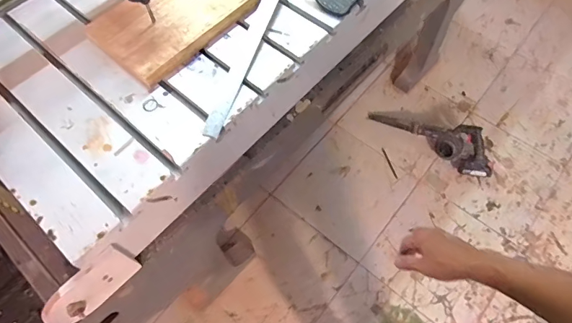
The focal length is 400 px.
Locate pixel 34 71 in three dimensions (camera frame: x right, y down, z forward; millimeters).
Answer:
(-480, -172, 775)

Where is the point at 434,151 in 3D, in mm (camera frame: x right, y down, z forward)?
(570, -40, 1529)

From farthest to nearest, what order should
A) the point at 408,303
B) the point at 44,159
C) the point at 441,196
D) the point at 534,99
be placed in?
the point at 534,99 > the point at 441,196 > the point at 408,303 > the point at 44,159

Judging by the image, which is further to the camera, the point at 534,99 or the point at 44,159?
the point at 534,99

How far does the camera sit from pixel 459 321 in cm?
128.1

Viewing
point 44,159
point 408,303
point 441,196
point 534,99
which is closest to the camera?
point 44,159

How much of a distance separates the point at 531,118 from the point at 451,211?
53.3cm

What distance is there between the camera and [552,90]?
63.61 inches

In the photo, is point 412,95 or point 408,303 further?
point 412,95

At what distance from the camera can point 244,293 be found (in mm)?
1332

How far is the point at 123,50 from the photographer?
751mm

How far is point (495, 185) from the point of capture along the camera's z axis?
4.820ft

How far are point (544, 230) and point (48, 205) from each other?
1.48 metres

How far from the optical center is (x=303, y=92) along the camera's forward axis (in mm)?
851

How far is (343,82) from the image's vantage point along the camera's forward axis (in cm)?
98.3

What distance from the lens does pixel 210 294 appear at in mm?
1323

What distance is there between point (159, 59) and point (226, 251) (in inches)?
31.84

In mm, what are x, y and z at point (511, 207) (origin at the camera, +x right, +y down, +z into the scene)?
(811, 161, 1436)

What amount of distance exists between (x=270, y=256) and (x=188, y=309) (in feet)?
1.01

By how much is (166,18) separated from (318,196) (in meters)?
0.88

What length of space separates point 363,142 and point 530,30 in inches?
36.70

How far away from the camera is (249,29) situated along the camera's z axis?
0.80 meters

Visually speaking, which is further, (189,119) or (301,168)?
(301,168)
